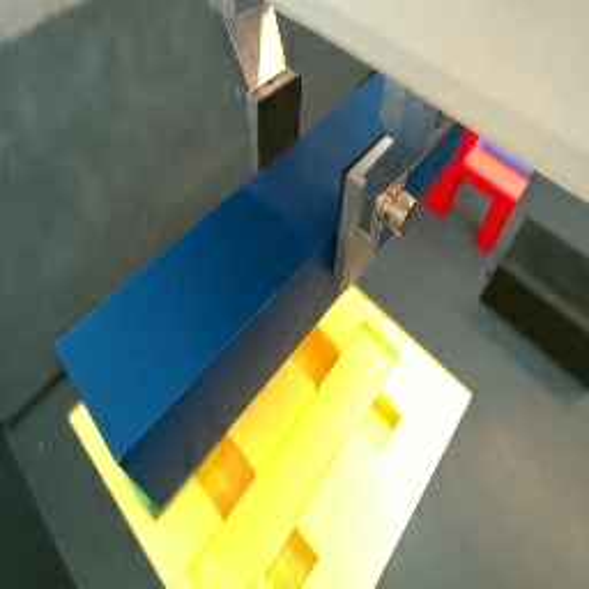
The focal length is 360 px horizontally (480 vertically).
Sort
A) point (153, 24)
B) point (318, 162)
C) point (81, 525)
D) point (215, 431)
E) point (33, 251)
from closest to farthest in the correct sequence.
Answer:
point (215, 431) → point (318, 162) → point (81, 525) → point (33, 251) → point (153, 24)

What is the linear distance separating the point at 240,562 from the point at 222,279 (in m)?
0.19

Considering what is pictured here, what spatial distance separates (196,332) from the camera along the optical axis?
11.7 cm

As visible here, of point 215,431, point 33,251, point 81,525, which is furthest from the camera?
point 33,251

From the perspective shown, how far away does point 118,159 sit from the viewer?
1.215ft

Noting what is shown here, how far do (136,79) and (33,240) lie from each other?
160 millimetres

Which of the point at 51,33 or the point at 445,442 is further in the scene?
the point at 51,33

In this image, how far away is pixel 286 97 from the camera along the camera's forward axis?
146mm

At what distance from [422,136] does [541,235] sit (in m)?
0.37

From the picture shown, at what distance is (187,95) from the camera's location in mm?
405

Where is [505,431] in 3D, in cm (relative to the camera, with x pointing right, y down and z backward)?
(20.1, 9.3, -33.0)

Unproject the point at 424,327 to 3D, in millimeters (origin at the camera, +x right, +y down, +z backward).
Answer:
(143, 24, -377)

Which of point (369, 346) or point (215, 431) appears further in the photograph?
point (369, 346)

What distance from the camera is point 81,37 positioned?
1.145 feet

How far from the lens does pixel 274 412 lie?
285 mm

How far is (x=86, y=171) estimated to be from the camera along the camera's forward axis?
0.36 meters

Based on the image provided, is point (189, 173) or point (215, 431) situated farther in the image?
point (189, 173)

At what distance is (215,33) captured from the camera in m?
0.42

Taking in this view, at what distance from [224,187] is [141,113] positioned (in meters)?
0.11

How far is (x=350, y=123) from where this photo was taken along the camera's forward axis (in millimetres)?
169

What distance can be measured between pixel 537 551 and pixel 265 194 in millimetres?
315

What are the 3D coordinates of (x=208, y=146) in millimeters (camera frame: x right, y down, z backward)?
(-93, -132, -420)

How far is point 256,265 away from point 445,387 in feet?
0.73
